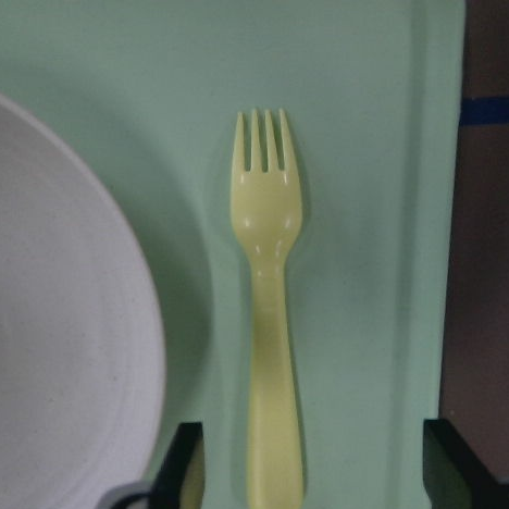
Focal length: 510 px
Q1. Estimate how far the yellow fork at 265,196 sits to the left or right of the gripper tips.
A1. Left by 1.5 cm.

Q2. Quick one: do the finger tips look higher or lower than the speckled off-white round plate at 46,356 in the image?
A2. Lower.

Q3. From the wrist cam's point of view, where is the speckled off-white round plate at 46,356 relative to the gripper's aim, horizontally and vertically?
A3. Left by 10.2 cm; up by 1.7 cm.

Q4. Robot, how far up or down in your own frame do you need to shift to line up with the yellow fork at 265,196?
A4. Up by 7.9 cm.

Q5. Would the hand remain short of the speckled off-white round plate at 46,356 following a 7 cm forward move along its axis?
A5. No.

